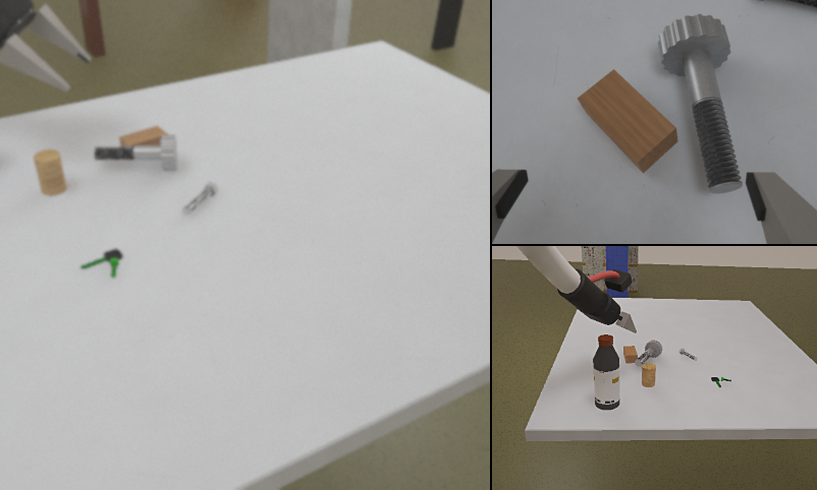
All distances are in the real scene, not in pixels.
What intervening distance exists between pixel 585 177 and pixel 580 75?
0.080 m

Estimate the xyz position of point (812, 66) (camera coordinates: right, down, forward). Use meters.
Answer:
(0.116, -0.041, 0.257)

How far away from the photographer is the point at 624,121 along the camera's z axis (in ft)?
0.750

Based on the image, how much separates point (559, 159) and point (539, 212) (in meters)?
0.036

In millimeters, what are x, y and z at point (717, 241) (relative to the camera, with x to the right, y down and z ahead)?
(38, 71, 215)

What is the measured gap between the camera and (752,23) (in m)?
0.278

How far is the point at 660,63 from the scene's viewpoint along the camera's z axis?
0.272m

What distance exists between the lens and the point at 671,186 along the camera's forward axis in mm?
232

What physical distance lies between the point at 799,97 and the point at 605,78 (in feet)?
0.444

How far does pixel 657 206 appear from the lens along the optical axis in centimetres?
22.8

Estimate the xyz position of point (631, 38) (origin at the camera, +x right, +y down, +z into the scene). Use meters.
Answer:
(-0.018, -0.066, 0.284)

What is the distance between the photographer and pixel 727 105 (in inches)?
9.89

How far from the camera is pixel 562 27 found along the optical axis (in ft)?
0.971

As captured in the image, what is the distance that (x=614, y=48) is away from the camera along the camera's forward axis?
28.2 cm

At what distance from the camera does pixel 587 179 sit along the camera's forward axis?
0.240 meters
